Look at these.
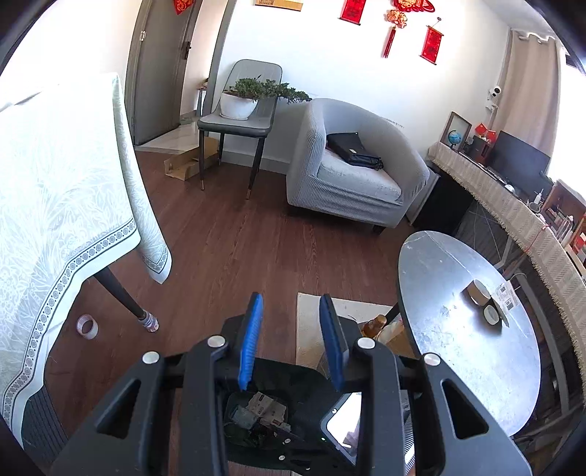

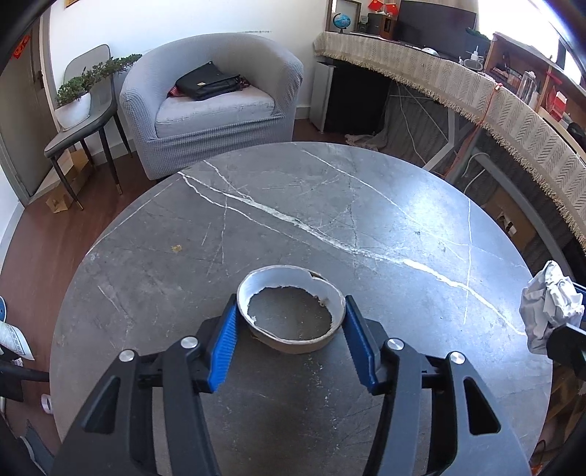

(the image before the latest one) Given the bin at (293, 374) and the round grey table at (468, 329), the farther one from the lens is the bin.
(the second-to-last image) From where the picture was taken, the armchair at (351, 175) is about 1053 mm away.
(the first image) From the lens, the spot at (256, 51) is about 1104 mm away.
